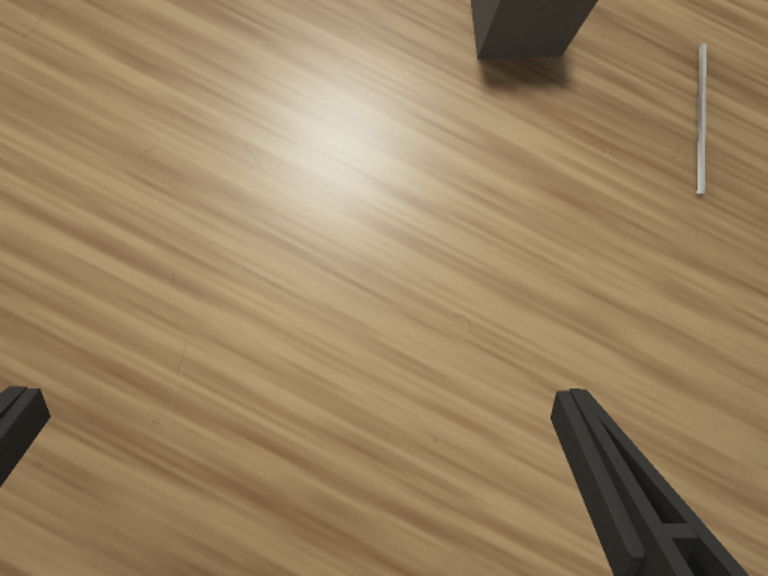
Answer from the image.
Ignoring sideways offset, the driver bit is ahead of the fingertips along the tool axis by 7.1 inches.
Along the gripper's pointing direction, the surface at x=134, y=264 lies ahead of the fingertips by 5.2 inches.
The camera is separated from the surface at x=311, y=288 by 8.9 inches.
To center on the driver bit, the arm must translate right.
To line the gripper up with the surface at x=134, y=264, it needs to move 3.4 inches left.
